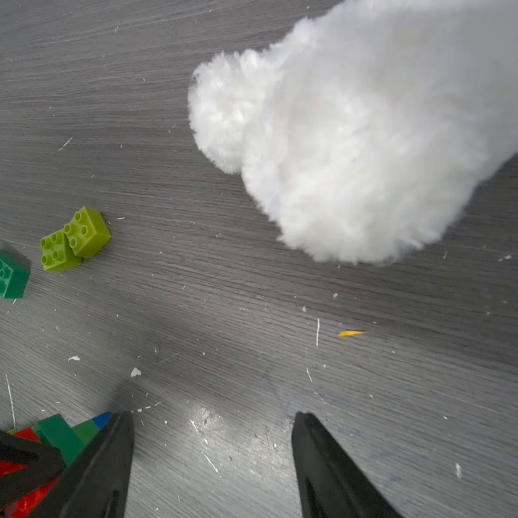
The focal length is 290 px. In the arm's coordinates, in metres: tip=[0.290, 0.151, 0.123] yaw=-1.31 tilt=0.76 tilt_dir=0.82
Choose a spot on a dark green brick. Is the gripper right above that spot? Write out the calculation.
Dark green brick: pixel (2, 272)
Where the gripper would land: (295, 369)
Offset right in the picture ≈ -0.305 m
Offset up in the picture ≈ 0.072 m
Picture right, in the arm's axes = (cos(yaw), sin(yaw)) = (cos(-1.31), sin(-1.31)) = (0.258, -0.966)
Picture up, in the arm's axes = (-sin(yaw), cos(yaw)) = (0.966, 0.258)
Move = offset right * picture right + offset up * picture up = -0.305 * (0.258, -0.966) + 0.072 * (0.966, 0.258) = (-0.009, 0.313) m
New position = tip + move = (0.290, 0.151) + (-0.009, 0.313) = (0.281, 0.464) m
Length of the move = sqrt((-0.009)^2 + 0.313^2) = 0.313 m
Lined up (within 0.02 m)? 0.313 >= 0.02, so no
